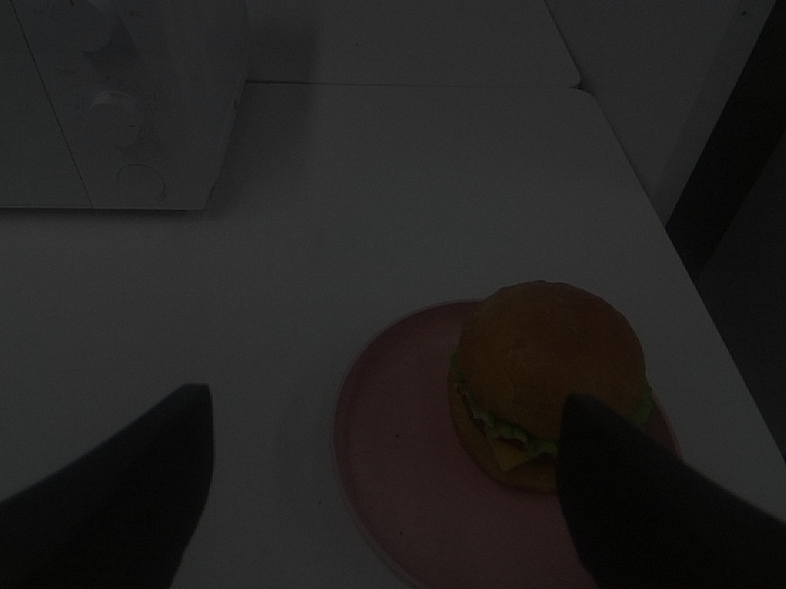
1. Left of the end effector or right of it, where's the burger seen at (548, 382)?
right
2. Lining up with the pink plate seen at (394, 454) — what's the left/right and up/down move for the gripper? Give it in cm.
0.5 cm to the right; 16.6 cm down
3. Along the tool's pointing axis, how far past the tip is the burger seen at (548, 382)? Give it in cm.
16.9 cm
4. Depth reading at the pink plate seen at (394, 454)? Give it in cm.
37.5 cm
